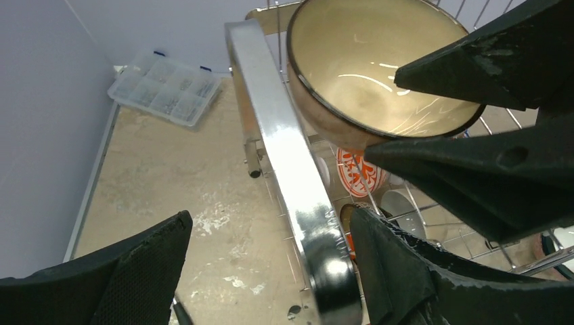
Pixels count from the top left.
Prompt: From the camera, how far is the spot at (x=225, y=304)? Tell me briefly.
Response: Looks like 48.0 cm.

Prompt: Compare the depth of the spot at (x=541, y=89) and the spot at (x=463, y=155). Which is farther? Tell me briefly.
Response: The more distant is the spot at (x=541, y=89).

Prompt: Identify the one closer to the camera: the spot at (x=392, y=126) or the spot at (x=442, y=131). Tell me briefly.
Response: Should be the spot at (x=442, y=131).

